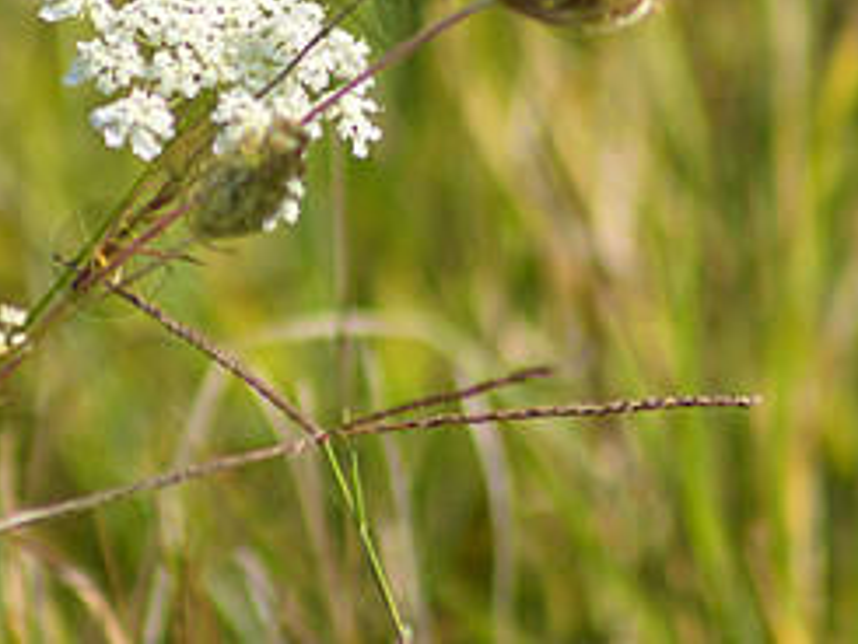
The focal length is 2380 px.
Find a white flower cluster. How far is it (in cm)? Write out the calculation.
Location: (208, 54)
Edge pixels: (43, 12), (379, 106)
Span in the image = sqrt((379 - 43)**2 + (106 - 12)**2) = 349 px
Real span ~ 6.0 cm
Depth = focal length * real span / span in the image = 2380 * 6.0 / 349 = 40.9 cm
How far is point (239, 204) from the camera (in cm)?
38.0
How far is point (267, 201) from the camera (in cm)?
38.0
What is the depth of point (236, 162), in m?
0.383
